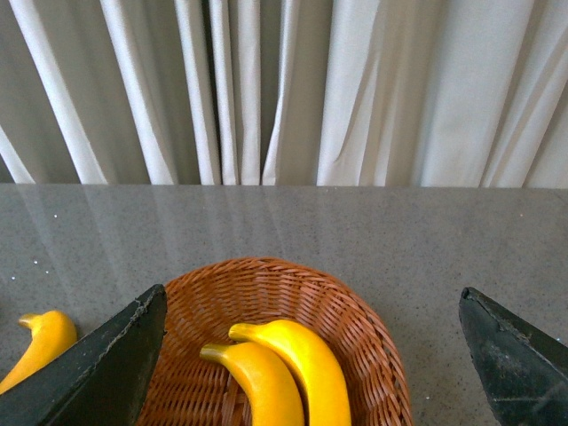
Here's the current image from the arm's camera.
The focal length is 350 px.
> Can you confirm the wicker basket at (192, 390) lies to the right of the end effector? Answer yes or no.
no
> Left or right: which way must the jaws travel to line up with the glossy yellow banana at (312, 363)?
right
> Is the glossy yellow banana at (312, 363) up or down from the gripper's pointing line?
down
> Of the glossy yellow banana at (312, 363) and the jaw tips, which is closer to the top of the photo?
the jaw tips
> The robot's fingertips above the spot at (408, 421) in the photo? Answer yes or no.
yes
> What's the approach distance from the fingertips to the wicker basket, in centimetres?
11.2 cm
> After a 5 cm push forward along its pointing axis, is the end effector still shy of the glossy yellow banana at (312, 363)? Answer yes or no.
yes
